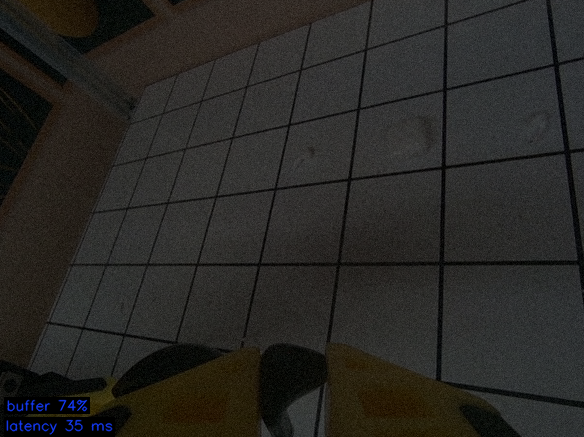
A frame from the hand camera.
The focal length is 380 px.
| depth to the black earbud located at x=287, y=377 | 89 mm. |
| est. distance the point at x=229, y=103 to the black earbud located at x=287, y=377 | 584 mm. |
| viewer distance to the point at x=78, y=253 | 656 mm. |
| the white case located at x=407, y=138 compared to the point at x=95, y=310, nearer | The white case located at x=407, y=138. |
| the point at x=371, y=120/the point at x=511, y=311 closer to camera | The point at x=511, y=311. |
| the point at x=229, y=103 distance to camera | 620 mm. |
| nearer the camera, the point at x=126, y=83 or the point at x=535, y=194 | The point at x=535, y=194. |
